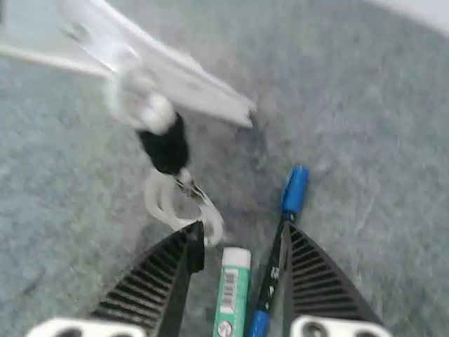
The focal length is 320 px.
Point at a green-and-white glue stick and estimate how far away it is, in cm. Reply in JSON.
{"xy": [235, 288], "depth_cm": 20.8}
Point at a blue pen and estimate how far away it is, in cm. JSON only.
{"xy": [295, 191], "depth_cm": 24.4}
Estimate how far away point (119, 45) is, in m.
0.129
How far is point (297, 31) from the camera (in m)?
0.347
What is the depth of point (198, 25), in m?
0.356
